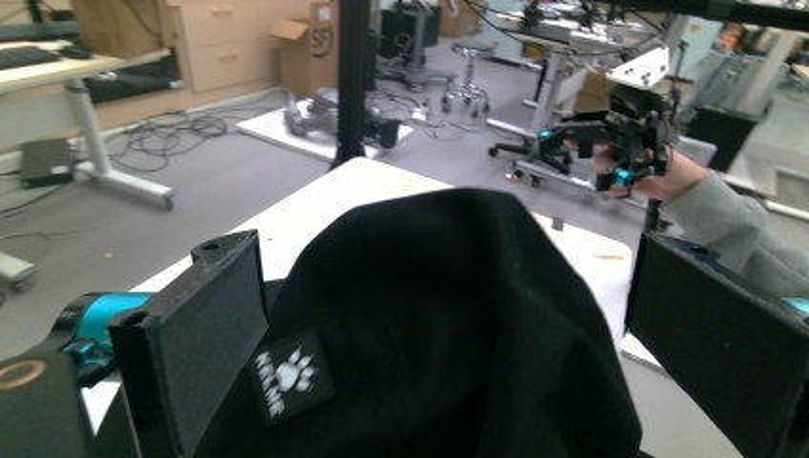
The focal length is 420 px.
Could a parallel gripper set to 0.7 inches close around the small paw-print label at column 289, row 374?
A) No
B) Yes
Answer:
A)
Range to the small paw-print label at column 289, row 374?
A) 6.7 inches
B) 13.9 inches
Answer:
A)
